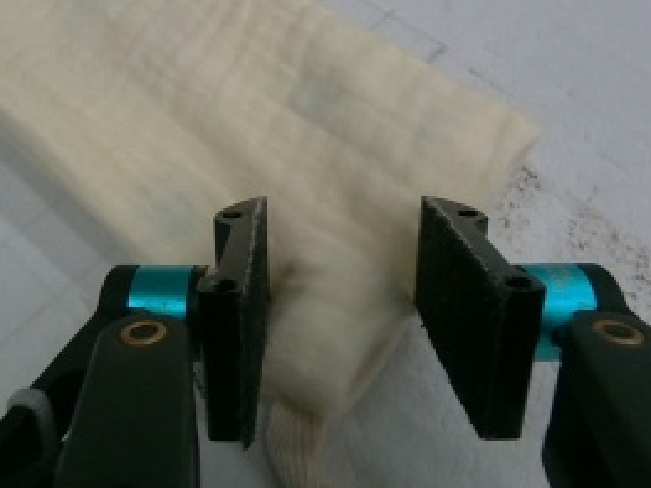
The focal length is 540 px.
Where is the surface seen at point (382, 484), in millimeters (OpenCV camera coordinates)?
(10, 43, 100)

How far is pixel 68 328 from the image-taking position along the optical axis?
4.27 inches

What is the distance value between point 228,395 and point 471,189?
2.57 inches

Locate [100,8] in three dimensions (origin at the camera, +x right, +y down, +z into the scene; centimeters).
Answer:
(-6.5, -6.8, 14.7)

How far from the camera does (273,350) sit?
9.3 centimetres

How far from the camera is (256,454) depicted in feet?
0.33

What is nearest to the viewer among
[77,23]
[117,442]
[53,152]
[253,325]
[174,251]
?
[117,442]

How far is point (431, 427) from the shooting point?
0.10m

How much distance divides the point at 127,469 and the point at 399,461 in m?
0.07

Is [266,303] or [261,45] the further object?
[261,45]

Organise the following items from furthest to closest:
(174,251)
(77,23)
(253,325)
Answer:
1. (77,23)
2. (174,251)
3. (253,325)

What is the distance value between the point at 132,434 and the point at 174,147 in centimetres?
9.1

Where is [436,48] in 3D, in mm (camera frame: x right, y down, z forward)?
(31, -55, 152)

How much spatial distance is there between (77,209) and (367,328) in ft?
0.24

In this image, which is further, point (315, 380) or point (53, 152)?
point (53, 152)

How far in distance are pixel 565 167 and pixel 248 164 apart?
0.08 meters

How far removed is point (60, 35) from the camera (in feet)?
0.47

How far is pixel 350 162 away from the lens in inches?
4.46

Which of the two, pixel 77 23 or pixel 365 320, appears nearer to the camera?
pixel 365 320

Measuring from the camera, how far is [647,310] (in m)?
0.12

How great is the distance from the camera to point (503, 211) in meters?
0.12

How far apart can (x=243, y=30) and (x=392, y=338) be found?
0.308 feet

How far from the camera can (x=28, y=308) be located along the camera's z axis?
110mm
